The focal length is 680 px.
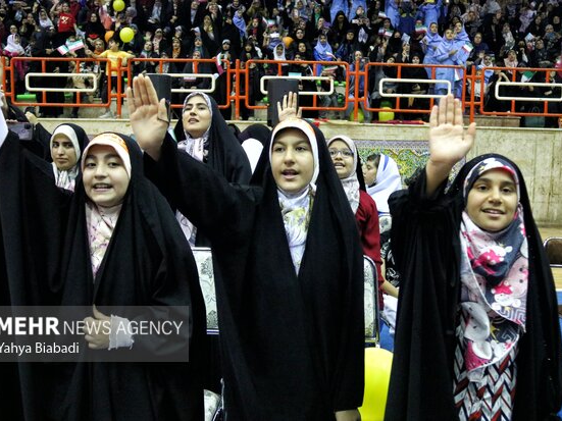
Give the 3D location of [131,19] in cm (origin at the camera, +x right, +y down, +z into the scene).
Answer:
(-306, -389, 1395)

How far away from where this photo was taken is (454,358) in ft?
8.55

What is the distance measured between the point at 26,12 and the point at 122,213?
13.2 meters

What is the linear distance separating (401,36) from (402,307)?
38.1 feet

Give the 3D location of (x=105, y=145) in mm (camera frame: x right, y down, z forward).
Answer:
(-681, -253, 2654)

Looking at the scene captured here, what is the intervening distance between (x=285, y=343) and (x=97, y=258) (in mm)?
793

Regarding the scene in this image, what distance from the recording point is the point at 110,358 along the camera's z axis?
256cm

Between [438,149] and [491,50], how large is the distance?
506 inches

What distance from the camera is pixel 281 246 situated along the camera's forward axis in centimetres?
250

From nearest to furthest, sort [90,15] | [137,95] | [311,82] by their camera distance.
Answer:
[137,95], [311,82], [90,15]

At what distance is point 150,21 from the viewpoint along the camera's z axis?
13.7 m

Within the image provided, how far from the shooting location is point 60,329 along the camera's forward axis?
8.45ft

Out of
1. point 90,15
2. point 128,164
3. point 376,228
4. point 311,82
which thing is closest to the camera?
point 128,164

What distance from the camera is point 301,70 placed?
11.8 metres

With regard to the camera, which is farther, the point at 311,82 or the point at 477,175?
the point at 311,82

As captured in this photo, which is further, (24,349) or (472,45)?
(472,45)

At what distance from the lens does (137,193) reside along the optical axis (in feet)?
8.75

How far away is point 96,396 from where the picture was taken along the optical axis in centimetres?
253

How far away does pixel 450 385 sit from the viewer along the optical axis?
8.14 ft

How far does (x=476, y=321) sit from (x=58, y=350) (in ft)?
5.20

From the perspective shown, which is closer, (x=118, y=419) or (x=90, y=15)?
(x=118, y=419)

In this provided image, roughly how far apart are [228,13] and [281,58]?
6.72 ft

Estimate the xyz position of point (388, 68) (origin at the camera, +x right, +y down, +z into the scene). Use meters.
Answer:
(1.83, -2.43, 11.73)
